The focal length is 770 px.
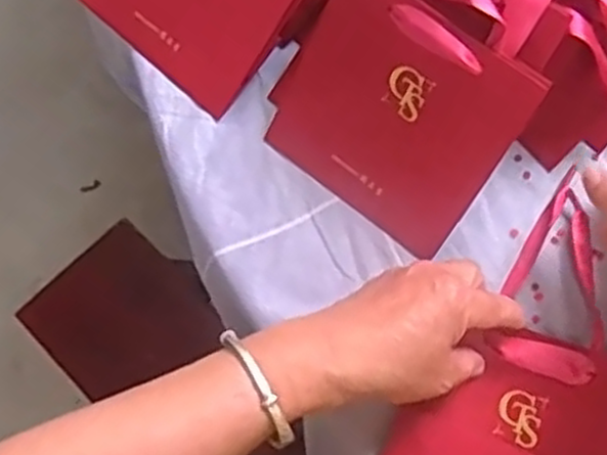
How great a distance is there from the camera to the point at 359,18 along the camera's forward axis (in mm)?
460

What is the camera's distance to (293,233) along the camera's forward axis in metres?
0.51

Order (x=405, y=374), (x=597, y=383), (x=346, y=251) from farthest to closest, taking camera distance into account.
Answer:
(x=346, y=251) → (x=597, y=383) → (x=405, y=374)

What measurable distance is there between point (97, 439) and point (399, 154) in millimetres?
238

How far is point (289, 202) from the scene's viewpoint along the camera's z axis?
1.696ft

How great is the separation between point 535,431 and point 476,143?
175mm

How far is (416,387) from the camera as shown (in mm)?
398

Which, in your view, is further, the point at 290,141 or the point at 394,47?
the point at 290,141

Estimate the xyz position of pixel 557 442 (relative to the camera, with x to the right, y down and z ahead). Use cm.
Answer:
(15.0, 12.7, 44.1)

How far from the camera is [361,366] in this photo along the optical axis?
38.4 centimetres

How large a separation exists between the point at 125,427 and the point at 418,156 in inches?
9.07

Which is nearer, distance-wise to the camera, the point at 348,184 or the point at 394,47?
the point at 394,47

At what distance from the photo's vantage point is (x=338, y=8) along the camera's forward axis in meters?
0.47

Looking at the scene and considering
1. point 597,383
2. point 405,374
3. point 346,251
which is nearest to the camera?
point 405,374

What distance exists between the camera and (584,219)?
48.3cm

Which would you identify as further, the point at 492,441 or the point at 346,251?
the point at 346,251

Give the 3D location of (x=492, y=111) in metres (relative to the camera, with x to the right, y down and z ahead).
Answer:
(0.111, -0.068, 0.437)

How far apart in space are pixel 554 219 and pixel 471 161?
7.5 cm

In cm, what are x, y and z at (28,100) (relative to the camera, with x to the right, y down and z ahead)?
(-56.0, -26.4, 166.2)

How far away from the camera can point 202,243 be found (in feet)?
1.69

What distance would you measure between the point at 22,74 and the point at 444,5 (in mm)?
1406

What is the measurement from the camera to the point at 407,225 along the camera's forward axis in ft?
1.60

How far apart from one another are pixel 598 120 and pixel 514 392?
18.9 cm
